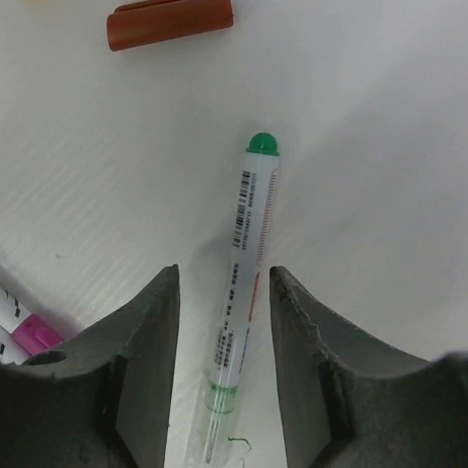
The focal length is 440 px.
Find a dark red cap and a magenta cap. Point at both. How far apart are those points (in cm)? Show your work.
Dark red cap: at (170, 19), depth ≈ 14.2 cm
Magenta cap: at (36, 336), depth ≈ 15.7 cm
Difference across the image ≈ 11.8 cm
Depth difference = 15.7 - 14.2 = 1.5 cm
Distance = √(difference across the image² + depth difference²) = √(11.8² + 1.5²) = 11.9 cm
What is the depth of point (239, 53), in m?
0.151
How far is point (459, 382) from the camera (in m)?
0.034
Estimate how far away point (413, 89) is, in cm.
15.4
